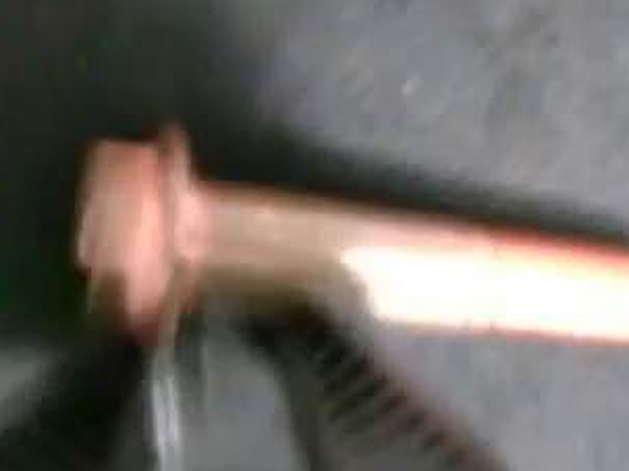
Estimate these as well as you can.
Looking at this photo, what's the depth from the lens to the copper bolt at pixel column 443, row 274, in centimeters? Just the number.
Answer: 10.1
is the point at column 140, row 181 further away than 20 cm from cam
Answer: no
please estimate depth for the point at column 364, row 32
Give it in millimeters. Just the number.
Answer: 90
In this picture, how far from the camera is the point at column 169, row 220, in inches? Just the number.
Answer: 3.7
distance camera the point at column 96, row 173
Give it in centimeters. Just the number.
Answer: 9.3
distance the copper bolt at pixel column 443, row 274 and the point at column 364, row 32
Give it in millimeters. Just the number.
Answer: 28
